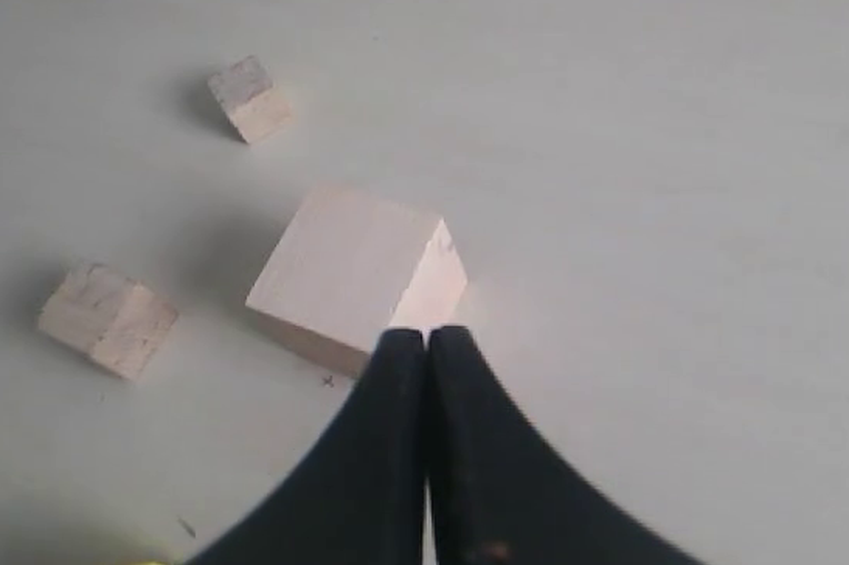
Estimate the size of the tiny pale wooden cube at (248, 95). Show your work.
Actual span: about 5.4 cm
Edge pixels: (230, 68), (272, 131)
Apparent span = sqrt((272 - 230)^2 + (131 - 68)^2) = 76 px
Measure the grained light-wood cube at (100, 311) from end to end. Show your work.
Actual span: about 6.8 cm
Edge pixels: (59, 287), (157, 346)
Apparent span = sqrt((157 - 59)^2 + (346 - 287)^2) = 114 px
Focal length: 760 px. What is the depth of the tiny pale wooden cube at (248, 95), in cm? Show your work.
Depth = focal length * actual span / apparent span = 760 * 5.4 / 76 = 54.0 cm
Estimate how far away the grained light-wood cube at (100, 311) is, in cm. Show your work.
Depth = focal length * actual span / apparent span = 760 * 6.8 / 114 = 45.3 cm
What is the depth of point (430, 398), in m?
0.098
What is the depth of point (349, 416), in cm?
8.8
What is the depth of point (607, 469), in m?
0.388
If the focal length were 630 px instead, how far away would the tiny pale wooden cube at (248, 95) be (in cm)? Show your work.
Depth = focal length * actual span / apparent span = 630 * 5.4 / 76 = 44.8 cm
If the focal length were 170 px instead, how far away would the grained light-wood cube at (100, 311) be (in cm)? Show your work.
Depth = focal length * actual span / apparent span = 170 * 6.8 / 114 = 10.1 cm
